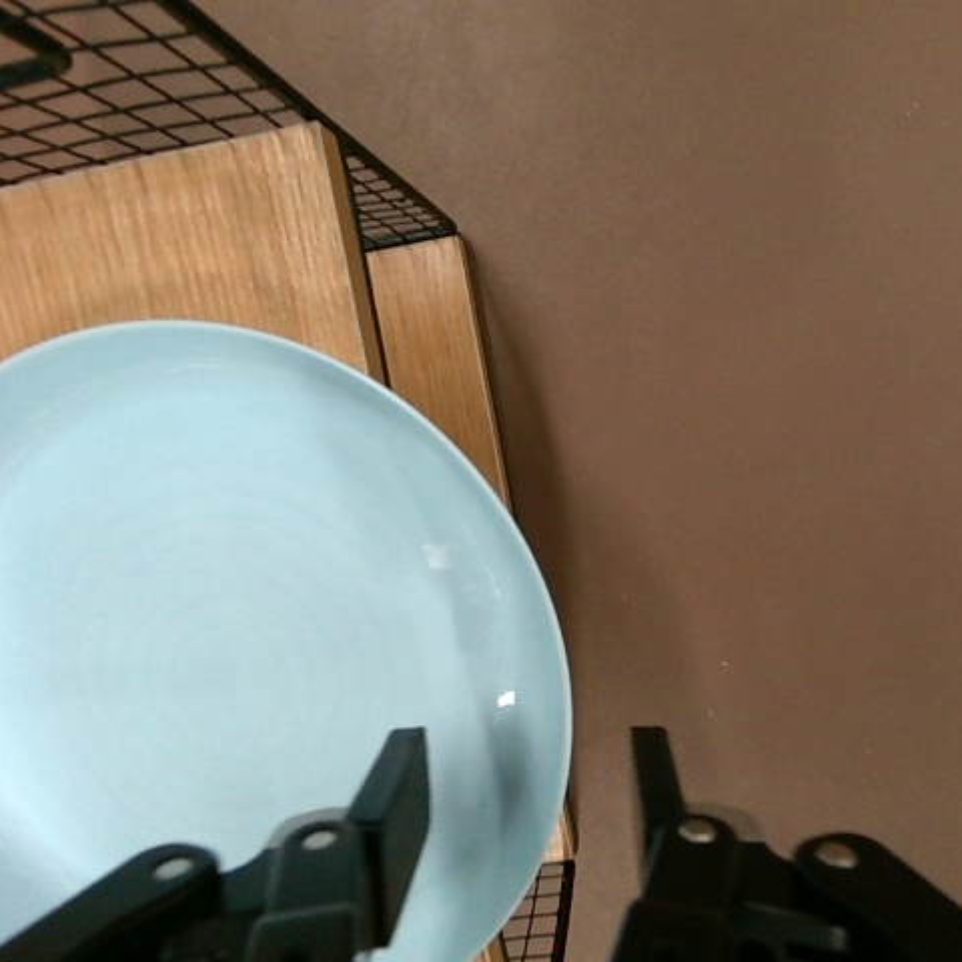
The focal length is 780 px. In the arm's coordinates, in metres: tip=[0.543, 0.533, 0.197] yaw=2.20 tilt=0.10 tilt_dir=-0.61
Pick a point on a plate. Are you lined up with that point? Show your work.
Plate: at (219, 566)
Where the gripper would land: (538, 731)
Offset right in the picture ≈ -0.084 m
Offset up in the picture ≈ 0.034 m
Picture right, in the arm's axes = (cos(yaw), sin(yaw)) = (cos(2.20), sin(2.20)) = (-0.589, 0.808)
Picture up, in the arm's axes = (-sin(yaw), cos(yaw)) = (-0.808, -0.589)
Move = offset right × picture right + offset up × picture up = -0.084 × (-0.589, 0.808) + 0.034 × (-0.808, -0.589) = (0.022, -0.088) m
Target = tip + move = (0.543, 0.533) + (0.022, -0.088) = (0.565, 0.445) m
Distance to move = √(0.022² + (-0.088)²) = 0.091 m
Lined up (within 0.02 m)? 0.091 ≥ 0.02, so no
